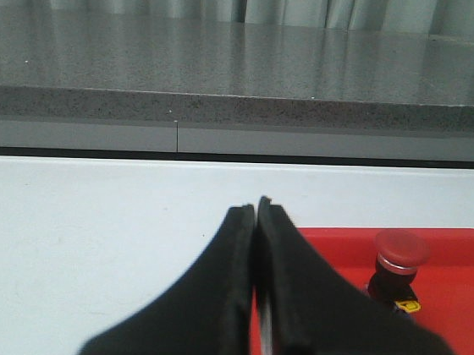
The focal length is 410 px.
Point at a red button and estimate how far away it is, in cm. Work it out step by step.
Pixel: (401, 248)
Edges: (377, 248), (428, 248)
Apparent size = 428 - 377 = 51 px
True size ≈ 3.6 cm
Distance from the camera = focal length * true size / apparent size = 410 * 3.6 / 51 = 28.9 cm
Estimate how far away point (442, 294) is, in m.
0.369
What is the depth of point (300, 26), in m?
1.032
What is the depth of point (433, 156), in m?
0.602
